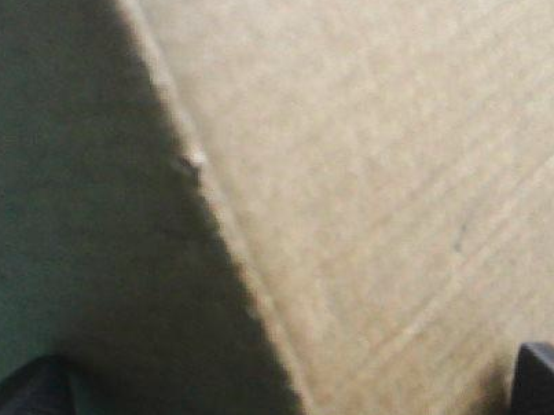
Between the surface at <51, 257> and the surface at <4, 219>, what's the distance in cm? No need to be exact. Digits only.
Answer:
1
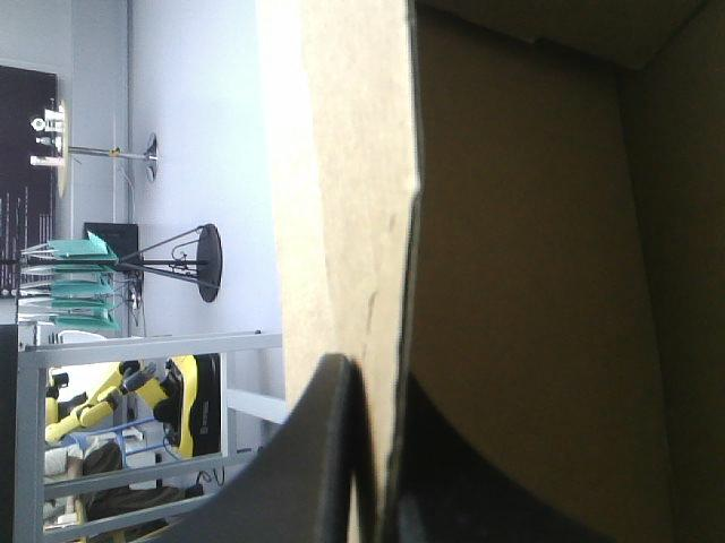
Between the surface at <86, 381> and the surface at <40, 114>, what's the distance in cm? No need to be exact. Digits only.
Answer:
248
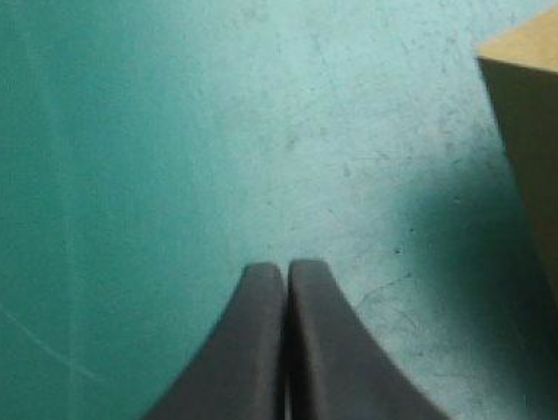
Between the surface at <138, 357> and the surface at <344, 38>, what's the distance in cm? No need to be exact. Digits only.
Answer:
20
